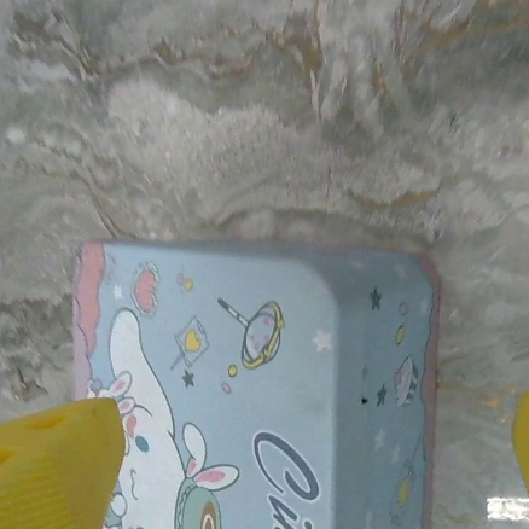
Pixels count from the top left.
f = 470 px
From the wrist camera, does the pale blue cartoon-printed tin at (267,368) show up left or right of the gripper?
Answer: left
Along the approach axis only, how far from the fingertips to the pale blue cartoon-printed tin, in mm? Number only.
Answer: 34
